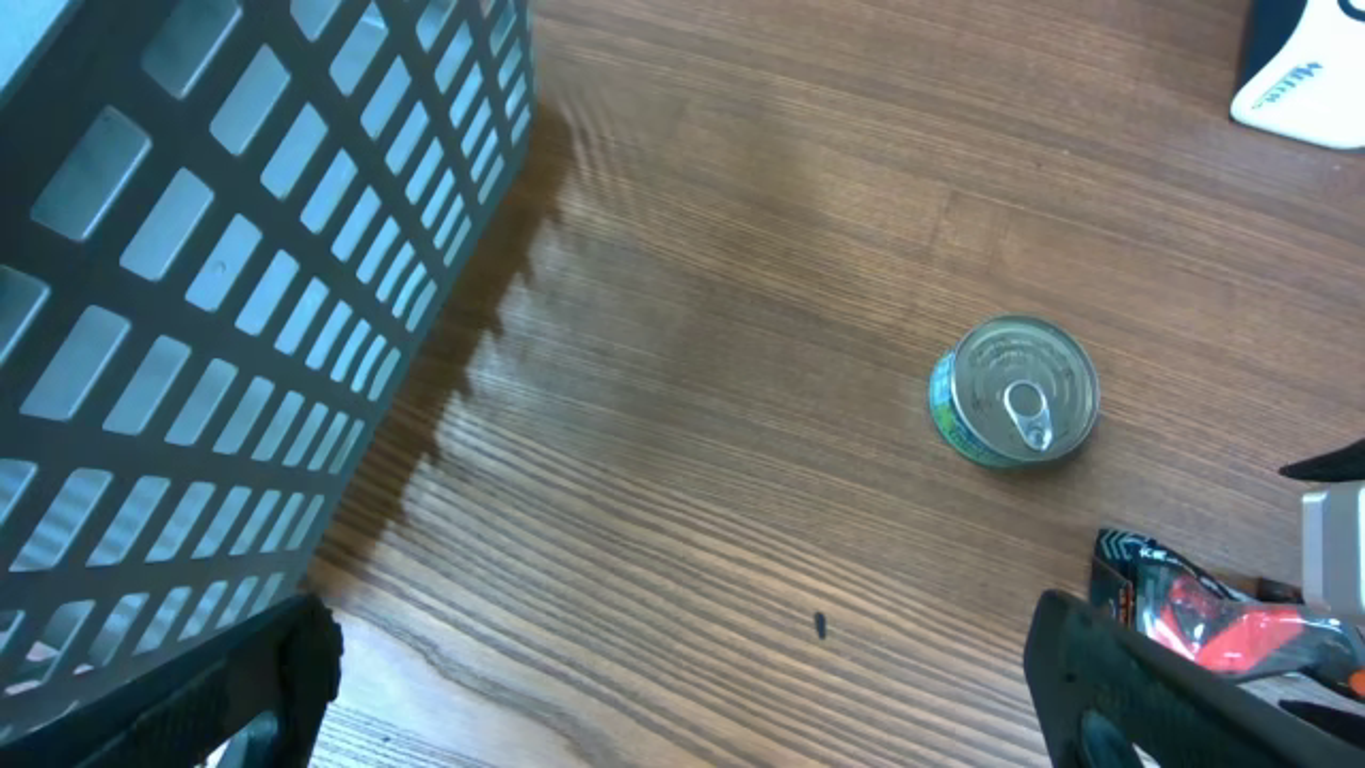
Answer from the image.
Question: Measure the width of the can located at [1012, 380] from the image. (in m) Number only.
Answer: 0.079

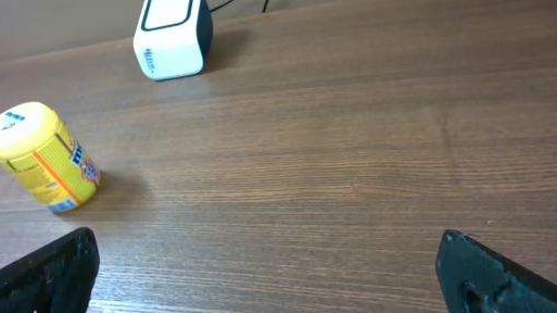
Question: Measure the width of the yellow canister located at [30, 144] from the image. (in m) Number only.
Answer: 0.062

